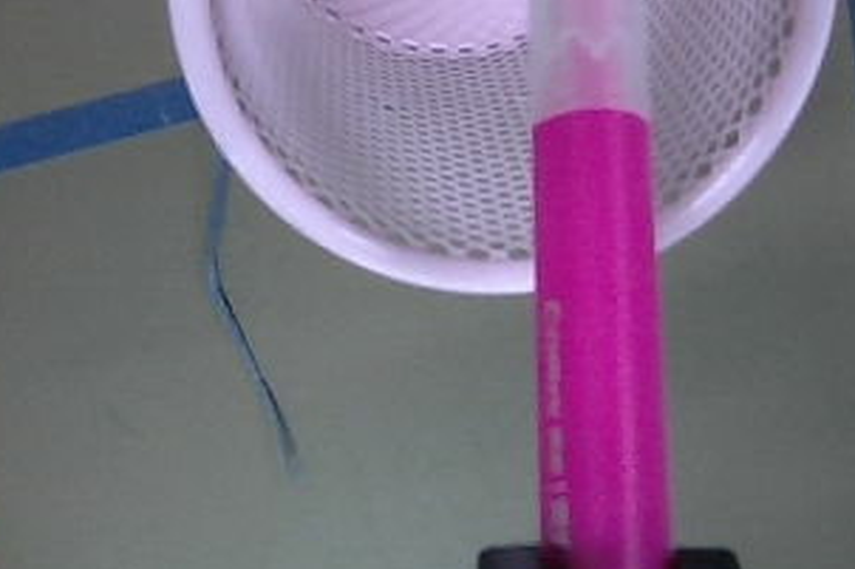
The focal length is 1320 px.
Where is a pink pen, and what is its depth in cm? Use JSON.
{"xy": [590, 69], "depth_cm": 17.3}
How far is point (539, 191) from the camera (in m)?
0.172
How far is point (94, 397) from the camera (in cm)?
30.3
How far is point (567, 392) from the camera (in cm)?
15.8
